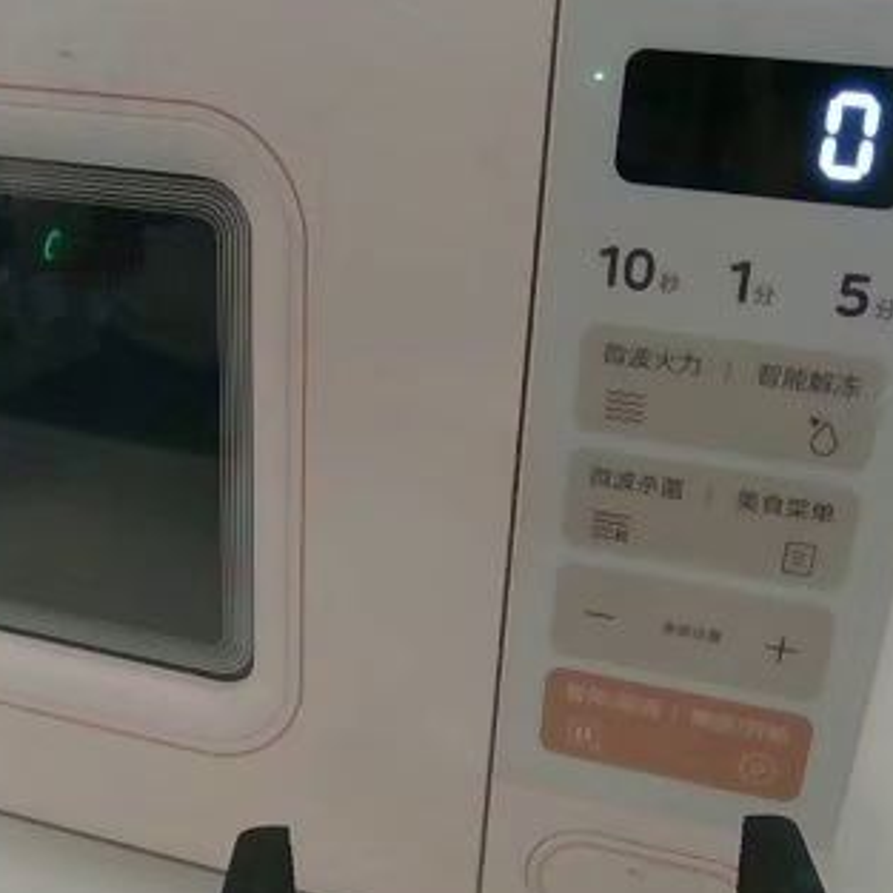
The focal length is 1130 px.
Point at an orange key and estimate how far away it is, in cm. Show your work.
Pixel: (674, 734)
Endpoints: (546, 707), (806, 761)
Span in the image = sqrt((806 - 546)^2 + (761 - 707)^2) = 266 px
Real span: about 5.8 cm
Depth = focal length * real span / span in the image = 1130 * 5.8 / 266 = 24.6 cm
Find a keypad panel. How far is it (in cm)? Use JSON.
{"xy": [743, 403], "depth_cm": 22.0}
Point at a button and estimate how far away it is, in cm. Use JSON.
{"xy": [643, 880], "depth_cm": 26.8}
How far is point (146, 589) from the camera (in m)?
0.284
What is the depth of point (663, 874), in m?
0.266
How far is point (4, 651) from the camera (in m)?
0.303
